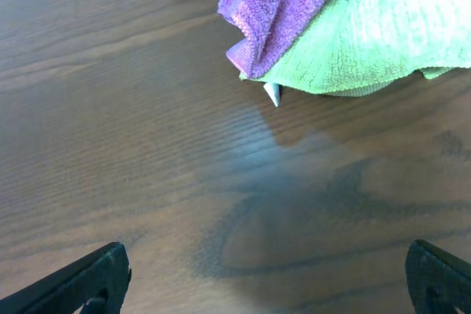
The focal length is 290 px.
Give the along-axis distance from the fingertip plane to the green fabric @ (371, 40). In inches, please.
4
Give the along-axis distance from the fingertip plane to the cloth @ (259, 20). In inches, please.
5
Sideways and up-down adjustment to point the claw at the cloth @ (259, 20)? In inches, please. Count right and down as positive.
0, -3
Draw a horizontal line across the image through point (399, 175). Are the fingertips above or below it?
below
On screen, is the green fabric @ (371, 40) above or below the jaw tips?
above
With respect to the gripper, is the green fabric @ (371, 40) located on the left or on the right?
right
